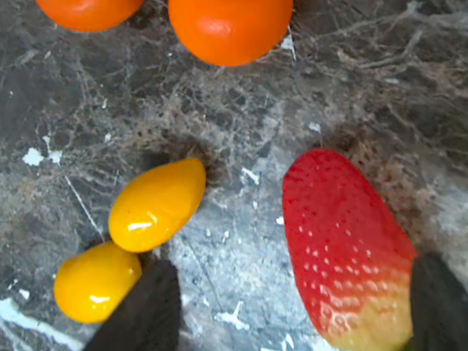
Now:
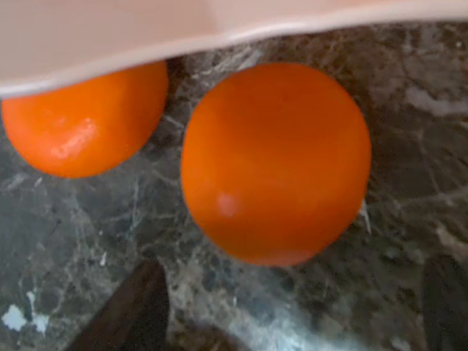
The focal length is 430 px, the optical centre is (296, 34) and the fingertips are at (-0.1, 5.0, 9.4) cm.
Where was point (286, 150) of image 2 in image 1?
out of view
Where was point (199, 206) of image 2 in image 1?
[185, 27]
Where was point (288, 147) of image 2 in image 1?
out of view
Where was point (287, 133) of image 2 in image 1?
out of view
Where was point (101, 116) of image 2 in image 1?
out of view
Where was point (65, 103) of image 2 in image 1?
out of view
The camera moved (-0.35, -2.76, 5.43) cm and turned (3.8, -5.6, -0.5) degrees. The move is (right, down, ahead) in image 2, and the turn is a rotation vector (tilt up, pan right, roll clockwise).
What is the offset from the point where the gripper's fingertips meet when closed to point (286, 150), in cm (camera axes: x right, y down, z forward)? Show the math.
Match in image 1: out of view, so can't triangulate
Estimated depth: about 9.1 cm
Right of the camera = (x - centre x) * depth / focal length = (286 - 296) * 9.1 / 430 = -0.2 cm
Down from the camera = (y - centre y) * depth / focal length = (150 - 34) * 9.1 / 430 = 2.5 cm
From the fingertips = (right, down, depth) - fingertips = (-0.2, 2.5, 9.1) - (-0.1, 5.0, 9.4) = (-0.1, -2.5, -0.3) cm
Between the fingers? no
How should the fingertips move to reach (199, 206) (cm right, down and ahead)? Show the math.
Match in image 1: (185, 27)
Lens distortion: small
Corrected for the turn = (185, 27) rotated by (-3.8, 5.6, 0.5) degrees = (229, 55)
Parallax in y = 55 - 206 = -151 px
Pixels from centre = 55 - 34 = 21 px
Depth = (focal length * move down - pixels from centre * move ahead) / parallax = (430 * (-2.76) - 21 * 5.43) / (-151) = (-1186.8 - 114.03) / (-151) = -1300.83 / (-151) = 8.6 cm
Right of the camera: about -2.0 cm
Down from the camera: about 3.2 cm
From the fingertips = (right, down, depth) - fingertips = (-2.0, 3.2, 8.6) - (-0.1, 5.0, 9.4) = (-1.9, -1.8, -0.8) cm
Between the fingers? no
